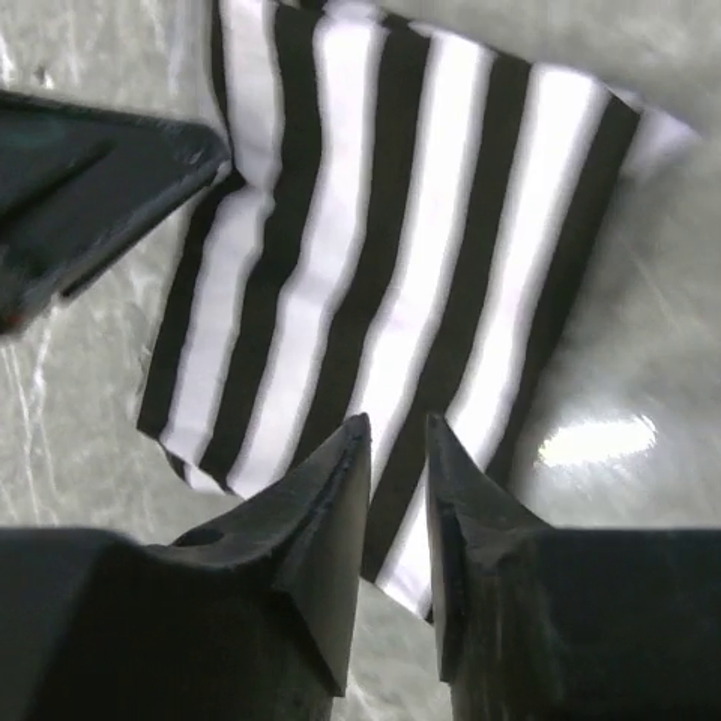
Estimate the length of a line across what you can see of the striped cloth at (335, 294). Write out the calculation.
Physical size ≈ 19.9 cm
Edge pixels: (231, 491), (469, 41)
Apparent size = √((469 - 231)² + (491 - 41)²) = 509 px
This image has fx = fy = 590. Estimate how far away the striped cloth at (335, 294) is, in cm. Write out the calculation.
Distance from the camera = focal length × physical size / apparent size = 590 × 19.9 / 509 = 23.1 cm
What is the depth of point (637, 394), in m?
0.198
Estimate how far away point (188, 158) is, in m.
0.191
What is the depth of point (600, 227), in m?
0.193
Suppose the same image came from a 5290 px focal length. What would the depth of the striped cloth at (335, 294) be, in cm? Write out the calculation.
Distance from the camera = focal length × physical size / apparent size = 5290 × 19.9 / 509 = 206.8 cm
